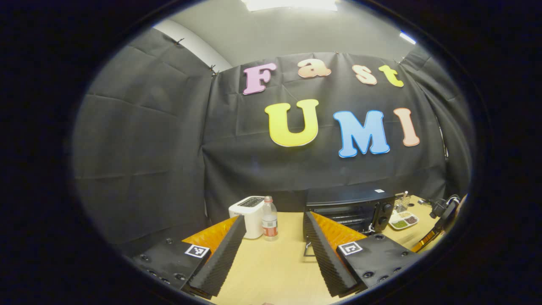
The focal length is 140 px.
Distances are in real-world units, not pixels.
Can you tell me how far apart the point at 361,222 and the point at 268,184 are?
60.5 cm

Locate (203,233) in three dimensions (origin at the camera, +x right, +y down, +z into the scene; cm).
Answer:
(-6.1, 8.1, 9.2)

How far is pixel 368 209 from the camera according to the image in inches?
17.22

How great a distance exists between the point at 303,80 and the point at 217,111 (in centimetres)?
74.1

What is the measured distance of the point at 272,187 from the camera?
83.9cm

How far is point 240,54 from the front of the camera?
1.879 meters

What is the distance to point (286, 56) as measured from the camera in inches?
38.92

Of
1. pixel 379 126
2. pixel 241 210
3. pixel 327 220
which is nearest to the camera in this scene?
pixel 327 220

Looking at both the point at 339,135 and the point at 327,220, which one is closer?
the point at 327,220

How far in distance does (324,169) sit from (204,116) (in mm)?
1001

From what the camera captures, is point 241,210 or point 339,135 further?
point 339,135

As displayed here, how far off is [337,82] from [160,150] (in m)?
1.286

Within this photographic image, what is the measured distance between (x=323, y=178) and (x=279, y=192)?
0.289 metres

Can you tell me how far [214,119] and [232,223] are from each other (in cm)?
101.9

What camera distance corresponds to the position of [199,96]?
93.5cm

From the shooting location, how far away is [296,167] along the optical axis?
803 mm

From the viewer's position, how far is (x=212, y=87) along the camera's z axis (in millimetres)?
1063

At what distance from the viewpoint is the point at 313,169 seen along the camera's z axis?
77.7 centimetres

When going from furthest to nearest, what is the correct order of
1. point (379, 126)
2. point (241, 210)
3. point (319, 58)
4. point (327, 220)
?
1. point (319, 58)
2. point (379, 126)
3. point (241, 210)
4. point (327, 220)

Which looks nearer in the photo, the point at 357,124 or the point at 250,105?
the point at 357,124

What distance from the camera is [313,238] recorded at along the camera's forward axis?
0.101 m

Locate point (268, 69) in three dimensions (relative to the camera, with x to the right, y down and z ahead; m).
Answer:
(-0.022, -0.874, 1.004)

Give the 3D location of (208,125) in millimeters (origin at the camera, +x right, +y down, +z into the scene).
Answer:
(-485, -262, 964)
